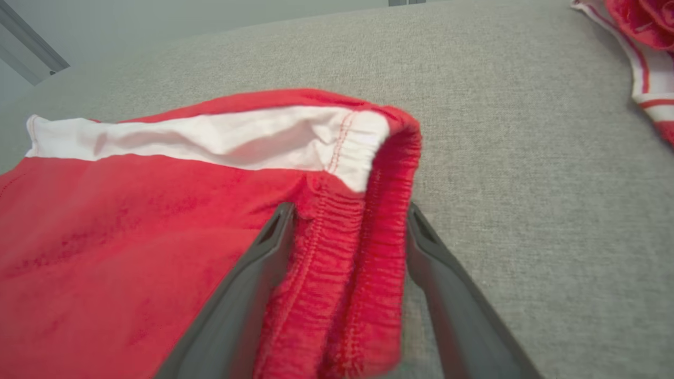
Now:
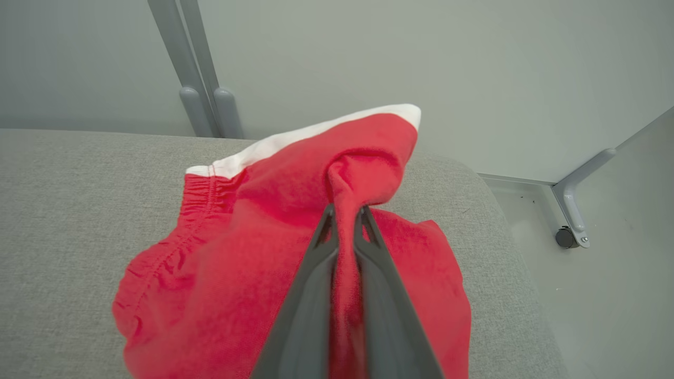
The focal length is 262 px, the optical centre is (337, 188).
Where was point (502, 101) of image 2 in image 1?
out of view
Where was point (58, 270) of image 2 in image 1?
[442, 53]
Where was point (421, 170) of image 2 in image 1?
out of view
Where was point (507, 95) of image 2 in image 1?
out of view
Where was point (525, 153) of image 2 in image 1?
out of view
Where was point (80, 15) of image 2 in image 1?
out of view
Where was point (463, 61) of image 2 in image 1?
out of view
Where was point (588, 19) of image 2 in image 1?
out of view
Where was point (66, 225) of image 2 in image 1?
[421, 30]
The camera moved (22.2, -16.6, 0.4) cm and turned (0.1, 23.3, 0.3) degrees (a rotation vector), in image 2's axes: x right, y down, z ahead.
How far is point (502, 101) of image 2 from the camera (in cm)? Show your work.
Same point in image 1: out of view, so can't triangulate
Depth ≈ 58.4 cm
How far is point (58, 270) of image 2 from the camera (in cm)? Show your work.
Same point in image 1: (442, 53)
Lens distortion: too large to triangulate
Depth ≈ 20.0 cm
